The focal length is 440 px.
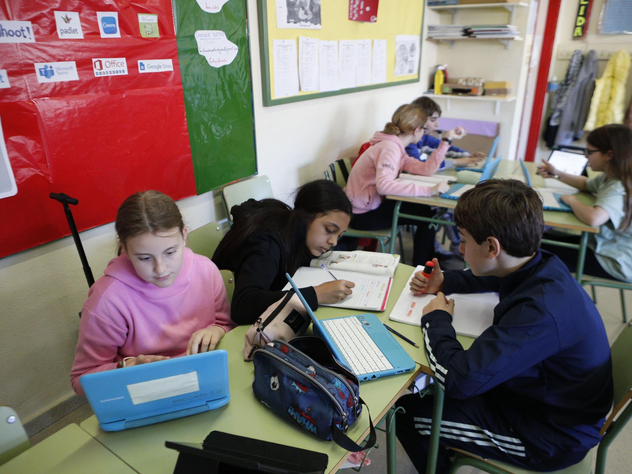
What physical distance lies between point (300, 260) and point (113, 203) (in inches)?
31.7

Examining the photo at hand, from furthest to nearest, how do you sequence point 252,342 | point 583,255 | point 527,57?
point 527,57 > point 583,255 > point 252,342

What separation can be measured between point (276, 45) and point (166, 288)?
5.46ft

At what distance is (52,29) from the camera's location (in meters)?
1.48

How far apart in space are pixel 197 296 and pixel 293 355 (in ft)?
1.75

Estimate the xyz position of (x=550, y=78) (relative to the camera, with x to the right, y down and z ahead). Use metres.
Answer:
(2.73, -1.84, 5.02)

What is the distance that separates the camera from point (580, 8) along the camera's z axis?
4.69 metres

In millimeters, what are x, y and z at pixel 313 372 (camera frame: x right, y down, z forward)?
(-4, 286, 928)

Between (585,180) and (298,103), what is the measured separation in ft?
5.87

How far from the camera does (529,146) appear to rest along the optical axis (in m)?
5.27

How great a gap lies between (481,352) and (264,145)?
185 cm

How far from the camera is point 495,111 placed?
4.30 metres

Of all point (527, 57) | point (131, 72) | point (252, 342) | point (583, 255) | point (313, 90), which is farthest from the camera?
point (527, 57)

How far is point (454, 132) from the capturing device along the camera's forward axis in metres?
3.19

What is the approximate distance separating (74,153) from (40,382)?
93 cm

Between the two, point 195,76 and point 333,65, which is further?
point 333,65

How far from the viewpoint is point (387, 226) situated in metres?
2.83

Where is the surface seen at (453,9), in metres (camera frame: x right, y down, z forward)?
(1.30, -2.16, 4.11)

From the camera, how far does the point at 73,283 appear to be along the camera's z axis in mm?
1800

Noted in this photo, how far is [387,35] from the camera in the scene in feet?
11.2

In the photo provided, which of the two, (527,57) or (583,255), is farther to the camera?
(527,57)

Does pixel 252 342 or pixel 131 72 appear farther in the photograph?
pixel 131 72

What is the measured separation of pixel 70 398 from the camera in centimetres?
193
